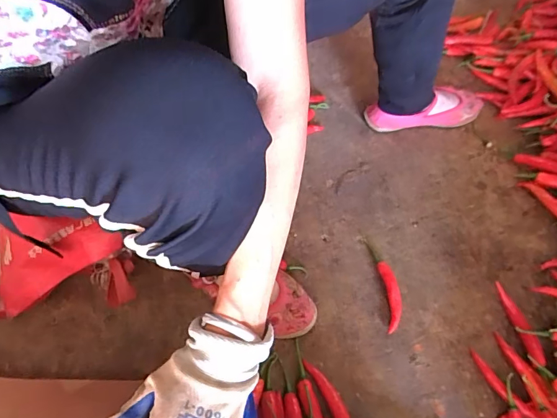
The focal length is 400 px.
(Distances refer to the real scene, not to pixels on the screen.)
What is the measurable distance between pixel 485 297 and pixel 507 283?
0.167 ft

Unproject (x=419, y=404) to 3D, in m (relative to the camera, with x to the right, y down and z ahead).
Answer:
(0.185, 0.255, 0.526)

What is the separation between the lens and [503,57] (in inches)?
33.24

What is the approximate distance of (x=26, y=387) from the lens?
43.1cm

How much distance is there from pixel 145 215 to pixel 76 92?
3.08 inches

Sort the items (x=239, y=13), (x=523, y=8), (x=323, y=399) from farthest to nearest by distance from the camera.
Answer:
(x=523, y=8)
(x=323, y=399)
(x=239, y=13)

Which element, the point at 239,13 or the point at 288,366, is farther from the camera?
the point at 288,366

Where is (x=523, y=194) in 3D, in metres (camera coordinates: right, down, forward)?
(0.442, -0.026, 0.723)

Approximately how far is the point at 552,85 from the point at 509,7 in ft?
1.408

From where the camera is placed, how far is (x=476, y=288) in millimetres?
612

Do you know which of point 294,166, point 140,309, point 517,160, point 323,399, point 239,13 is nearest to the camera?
point 239,13

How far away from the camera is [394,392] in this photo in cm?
53.0

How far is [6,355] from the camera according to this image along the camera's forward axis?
0.529 meters

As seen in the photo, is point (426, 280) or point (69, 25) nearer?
point (69, 25)

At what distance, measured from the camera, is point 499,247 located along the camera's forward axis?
66.2cm

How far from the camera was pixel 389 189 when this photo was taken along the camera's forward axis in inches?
27.99

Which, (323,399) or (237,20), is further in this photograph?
(323,399)

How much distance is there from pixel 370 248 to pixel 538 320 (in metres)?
0.262

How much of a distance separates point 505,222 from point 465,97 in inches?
10.13

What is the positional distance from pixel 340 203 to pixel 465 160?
0.885ft

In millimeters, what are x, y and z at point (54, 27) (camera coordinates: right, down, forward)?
(-148, -120, 265)

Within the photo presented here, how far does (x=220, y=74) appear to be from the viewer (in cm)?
22.8

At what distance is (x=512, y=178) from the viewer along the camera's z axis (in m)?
0.737
